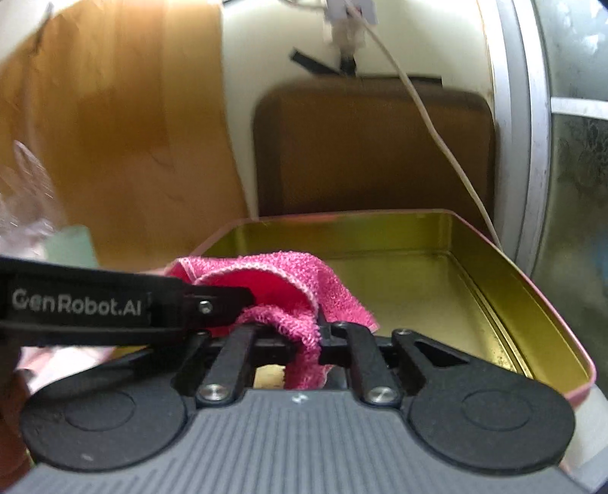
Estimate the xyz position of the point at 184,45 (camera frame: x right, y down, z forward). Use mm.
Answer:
(-159, -278, 296)

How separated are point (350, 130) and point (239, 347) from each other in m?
0.329

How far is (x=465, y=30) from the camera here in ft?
0.958

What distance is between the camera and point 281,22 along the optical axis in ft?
0.987

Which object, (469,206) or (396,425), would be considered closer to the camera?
(396,425)

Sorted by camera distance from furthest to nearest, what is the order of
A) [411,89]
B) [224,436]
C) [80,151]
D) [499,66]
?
[80,151]
[499,66]
[411,89]
[224,436]

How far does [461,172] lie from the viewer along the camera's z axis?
26.1 centimetres

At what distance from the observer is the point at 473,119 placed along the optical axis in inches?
12.98

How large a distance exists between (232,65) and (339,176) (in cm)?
21.3

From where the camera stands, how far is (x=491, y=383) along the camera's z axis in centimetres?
5.2

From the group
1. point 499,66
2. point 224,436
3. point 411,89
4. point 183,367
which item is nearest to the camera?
point 224,436

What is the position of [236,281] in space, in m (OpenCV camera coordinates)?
(-0.025, 0.014, 0.113)

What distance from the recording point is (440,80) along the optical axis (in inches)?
13.05

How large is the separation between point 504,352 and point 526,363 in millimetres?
27

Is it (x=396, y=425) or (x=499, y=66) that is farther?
(x=499, y=66)

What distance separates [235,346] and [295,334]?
0.076ft

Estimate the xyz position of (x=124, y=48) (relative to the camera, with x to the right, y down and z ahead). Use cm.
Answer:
(-26.5, -30.2, 28.9)

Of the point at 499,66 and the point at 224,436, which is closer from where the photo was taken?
the point at 224,436

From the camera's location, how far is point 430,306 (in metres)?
0.277

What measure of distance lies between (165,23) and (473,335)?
1.791 feet

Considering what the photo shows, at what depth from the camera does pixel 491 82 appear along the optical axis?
0.321 meters

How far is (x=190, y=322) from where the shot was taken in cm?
8.1

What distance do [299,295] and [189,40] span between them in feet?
1.264
